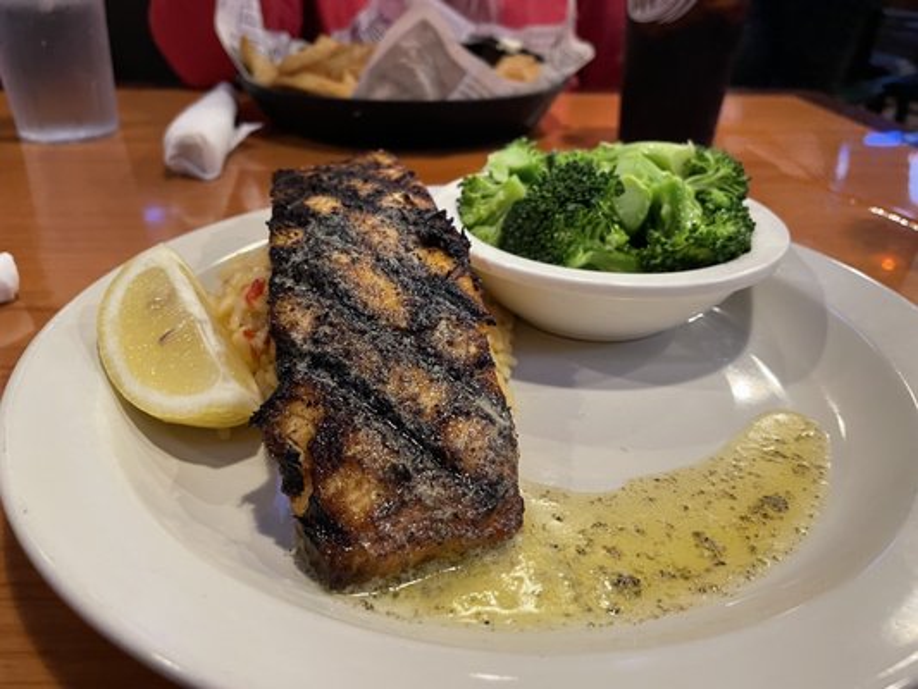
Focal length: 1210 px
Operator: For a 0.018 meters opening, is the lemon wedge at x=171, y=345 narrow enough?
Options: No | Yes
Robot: No
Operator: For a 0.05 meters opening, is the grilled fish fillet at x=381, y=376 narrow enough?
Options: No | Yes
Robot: No
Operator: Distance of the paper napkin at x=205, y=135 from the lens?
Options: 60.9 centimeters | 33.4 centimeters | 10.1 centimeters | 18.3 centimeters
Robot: 60.9 centimeters
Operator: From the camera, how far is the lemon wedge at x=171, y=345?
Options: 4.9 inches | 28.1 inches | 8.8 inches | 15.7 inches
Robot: 15.7 inches
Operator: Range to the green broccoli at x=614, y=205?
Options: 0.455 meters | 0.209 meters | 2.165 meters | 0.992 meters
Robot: 0.455 meters
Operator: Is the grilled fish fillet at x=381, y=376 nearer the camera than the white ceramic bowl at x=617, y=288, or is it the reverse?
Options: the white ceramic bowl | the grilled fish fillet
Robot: the grilled fish fillet
